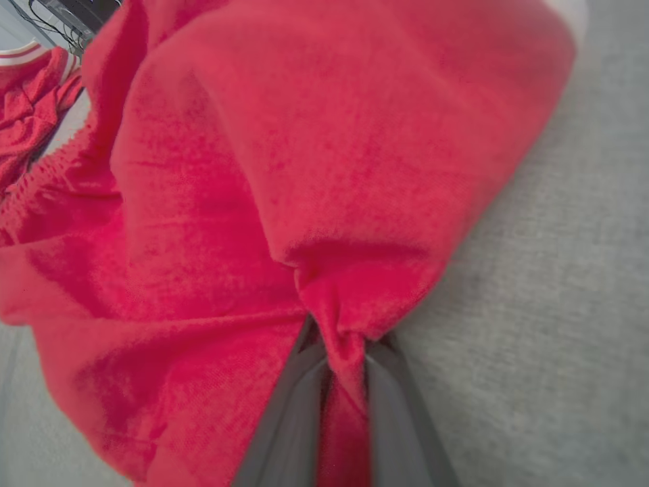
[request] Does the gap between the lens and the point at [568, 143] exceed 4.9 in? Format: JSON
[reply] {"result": false}
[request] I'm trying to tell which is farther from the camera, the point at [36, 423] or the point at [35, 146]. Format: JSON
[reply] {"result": "point at [35, 146]"}
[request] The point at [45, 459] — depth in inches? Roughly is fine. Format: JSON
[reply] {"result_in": 6}
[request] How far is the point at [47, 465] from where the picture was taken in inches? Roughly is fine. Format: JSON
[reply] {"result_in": 6}
